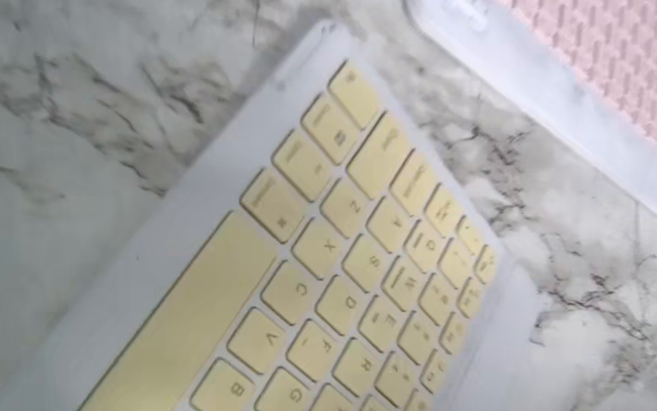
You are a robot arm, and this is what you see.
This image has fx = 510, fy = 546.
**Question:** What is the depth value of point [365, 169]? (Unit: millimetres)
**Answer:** 190 millimetres.

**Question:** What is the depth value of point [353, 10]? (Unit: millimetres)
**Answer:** 199 millimetres.

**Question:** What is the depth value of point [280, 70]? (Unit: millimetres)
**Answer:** 177 millimetres.

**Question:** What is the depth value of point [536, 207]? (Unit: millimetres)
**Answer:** 243 millimetres.

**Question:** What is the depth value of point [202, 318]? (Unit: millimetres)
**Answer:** 148 millimetres.

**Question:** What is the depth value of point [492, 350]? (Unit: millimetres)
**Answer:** 212 millimetres.

